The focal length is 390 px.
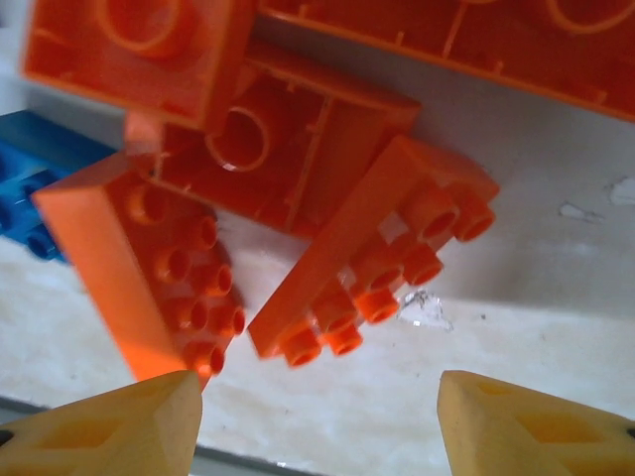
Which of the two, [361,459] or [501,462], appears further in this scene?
[361,459]

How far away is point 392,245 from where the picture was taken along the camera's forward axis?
0.260 feet

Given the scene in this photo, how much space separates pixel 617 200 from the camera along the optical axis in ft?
0.287

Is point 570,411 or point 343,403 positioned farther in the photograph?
point 343,403

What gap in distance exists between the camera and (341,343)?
0.341 ft

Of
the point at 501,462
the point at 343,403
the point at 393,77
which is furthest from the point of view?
the point at 343,403

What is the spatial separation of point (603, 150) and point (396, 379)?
0.090 m

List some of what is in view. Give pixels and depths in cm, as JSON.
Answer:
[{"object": "side-lying orange brick", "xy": [377, 259], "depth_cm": 7.7}]

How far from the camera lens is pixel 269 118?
75 millimetres

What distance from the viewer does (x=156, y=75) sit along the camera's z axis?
0.203 ft

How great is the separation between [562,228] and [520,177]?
0.017 meters

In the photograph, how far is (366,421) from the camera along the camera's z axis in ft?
0.483

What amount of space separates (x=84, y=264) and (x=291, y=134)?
0.057 metres

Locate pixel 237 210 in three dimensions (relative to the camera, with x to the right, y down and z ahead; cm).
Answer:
(-1.7, -0.7, 8.3)

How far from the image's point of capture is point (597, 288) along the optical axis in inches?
3.90

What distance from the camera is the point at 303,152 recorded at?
0.079 metres

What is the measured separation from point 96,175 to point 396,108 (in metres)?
0.066

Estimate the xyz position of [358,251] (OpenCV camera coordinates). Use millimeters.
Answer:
(8, 2, 77)
